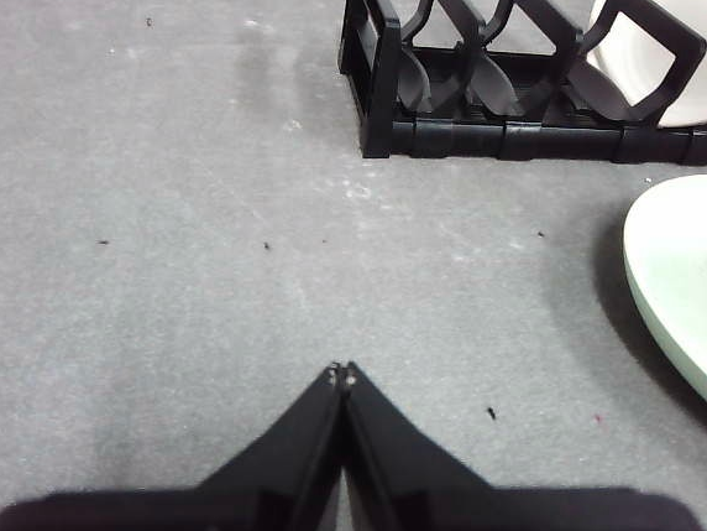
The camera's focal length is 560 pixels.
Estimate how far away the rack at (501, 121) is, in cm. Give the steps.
Real size ≈ 22.4 cm
Edge pixels: (339, 61), (693, 71)
Size in pixels = sqrt((693 - 339)^2 + (71 - 61)^2) = 354 px
Distance from the camera = focal length * real size / size in pixels = 560 * 22.4 / 354 = 35.4 cm
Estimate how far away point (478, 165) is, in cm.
34.3
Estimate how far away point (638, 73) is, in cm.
38.7
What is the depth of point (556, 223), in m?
0.310
